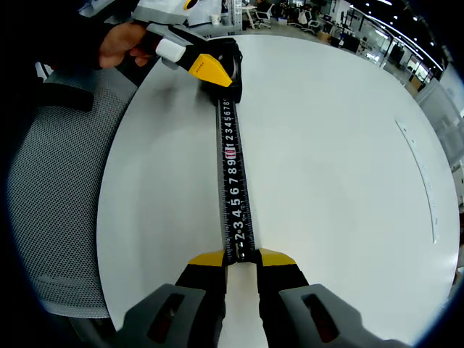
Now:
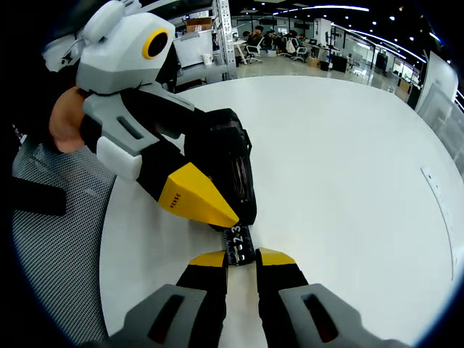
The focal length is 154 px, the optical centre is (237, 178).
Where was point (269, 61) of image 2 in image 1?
[278, 28]
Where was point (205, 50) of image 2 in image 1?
[214, 11]
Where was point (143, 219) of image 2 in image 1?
[159, 109]
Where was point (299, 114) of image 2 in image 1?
[285, 59]
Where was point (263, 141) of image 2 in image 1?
[253, 69]
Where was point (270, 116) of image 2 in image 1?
[261, 57]
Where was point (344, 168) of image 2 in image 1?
[312, 90]
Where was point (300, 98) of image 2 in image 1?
[290, 51]
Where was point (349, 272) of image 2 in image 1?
[312, 145]
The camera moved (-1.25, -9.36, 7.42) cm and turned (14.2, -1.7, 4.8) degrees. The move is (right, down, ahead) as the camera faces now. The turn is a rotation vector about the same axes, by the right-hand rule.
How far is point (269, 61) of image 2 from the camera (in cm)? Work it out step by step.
Same point in image 1: (278, 28)
Lens distortion: too large to triangulate
Depth ≈ 326.0 cm
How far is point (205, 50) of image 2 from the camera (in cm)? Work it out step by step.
Same point in image 1: (214, 11)
Lens distortion: too large to triangulate
Depth ≈ 76.2 cm
